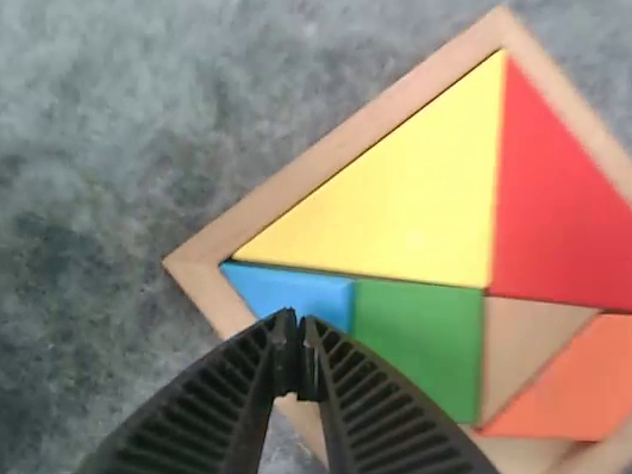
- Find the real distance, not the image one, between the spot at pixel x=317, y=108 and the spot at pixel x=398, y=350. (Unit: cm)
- 7.2 centimeters
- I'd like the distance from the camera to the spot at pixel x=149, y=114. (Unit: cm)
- 15.1 centimeters
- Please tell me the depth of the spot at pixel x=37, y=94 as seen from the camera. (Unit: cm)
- 14.9 centimeters
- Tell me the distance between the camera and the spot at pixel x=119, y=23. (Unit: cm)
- 15.3 centimeters
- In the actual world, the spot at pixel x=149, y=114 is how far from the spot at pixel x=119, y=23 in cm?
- 2.7 centimeters
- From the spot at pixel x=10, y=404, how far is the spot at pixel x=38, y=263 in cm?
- 3.7 centimeters
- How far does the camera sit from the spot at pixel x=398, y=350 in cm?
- 14.5 centimeters
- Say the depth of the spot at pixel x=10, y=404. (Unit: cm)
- 14.2 centimeters
